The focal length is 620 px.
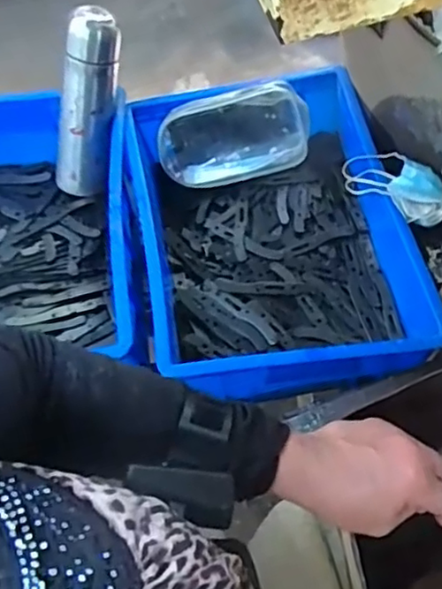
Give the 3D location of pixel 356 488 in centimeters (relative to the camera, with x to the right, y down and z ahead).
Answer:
(9.4, 13.3, 42.6)

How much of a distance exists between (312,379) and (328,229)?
233 millimetres

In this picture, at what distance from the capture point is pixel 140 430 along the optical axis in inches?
16.50

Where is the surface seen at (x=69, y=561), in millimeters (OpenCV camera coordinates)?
(-58, 104, 260)

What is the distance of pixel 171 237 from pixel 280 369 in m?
0.256

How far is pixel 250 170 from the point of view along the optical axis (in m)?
0.826

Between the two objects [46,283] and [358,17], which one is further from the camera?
[46,283]

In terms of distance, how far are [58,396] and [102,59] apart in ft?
1.558

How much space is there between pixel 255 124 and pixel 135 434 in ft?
1.643

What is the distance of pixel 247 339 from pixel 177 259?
141mm

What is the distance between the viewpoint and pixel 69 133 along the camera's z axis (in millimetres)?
794

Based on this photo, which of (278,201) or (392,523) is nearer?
(392,523)

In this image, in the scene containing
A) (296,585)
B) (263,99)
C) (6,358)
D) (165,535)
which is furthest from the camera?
(263,99)

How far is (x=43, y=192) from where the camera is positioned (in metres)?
0.863

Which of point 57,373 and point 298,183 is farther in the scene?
point 298,183

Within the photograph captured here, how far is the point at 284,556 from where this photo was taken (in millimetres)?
569

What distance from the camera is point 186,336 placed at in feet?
2.429

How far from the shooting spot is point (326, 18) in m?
0.446

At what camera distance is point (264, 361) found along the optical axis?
0.614m

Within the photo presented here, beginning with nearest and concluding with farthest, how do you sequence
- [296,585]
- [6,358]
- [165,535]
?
[165,535] < [6,358] < [296,585]

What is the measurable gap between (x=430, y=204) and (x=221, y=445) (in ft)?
1.294

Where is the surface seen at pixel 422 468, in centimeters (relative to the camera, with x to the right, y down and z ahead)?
(14.3, 12.3, 43.4)

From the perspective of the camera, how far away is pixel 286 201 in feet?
2.715
